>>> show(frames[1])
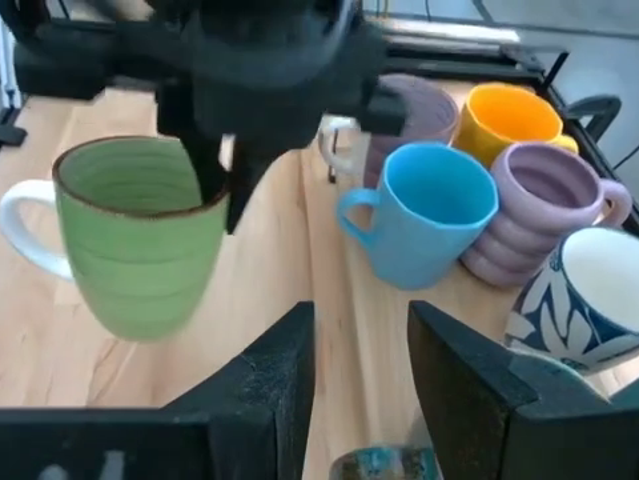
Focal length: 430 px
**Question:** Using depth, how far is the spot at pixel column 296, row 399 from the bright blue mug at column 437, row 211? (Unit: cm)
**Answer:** 31.1cm

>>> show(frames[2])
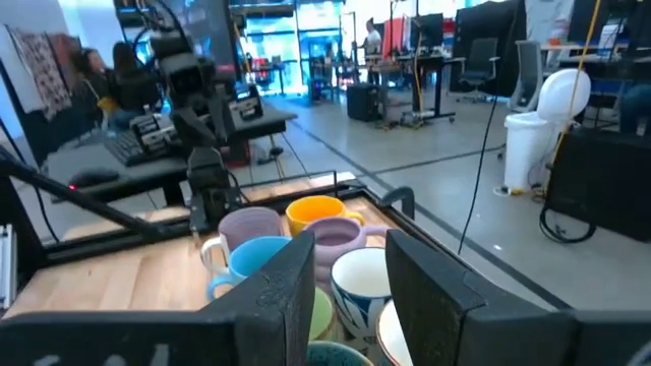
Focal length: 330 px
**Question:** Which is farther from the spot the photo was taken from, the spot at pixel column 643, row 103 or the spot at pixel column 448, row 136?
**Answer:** the spot at pixel column 448, row 136

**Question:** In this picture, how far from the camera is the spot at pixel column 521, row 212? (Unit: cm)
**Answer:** 225.0cm

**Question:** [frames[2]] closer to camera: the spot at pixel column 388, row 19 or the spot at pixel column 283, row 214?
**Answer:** the spot at pixel column 283, row 214

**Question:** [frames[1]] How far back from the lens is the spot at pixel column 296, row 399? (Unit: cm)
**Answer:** 7.5cm

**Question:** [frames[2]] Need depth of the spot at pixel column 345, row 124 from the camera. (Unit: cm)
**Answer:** 492.2cm

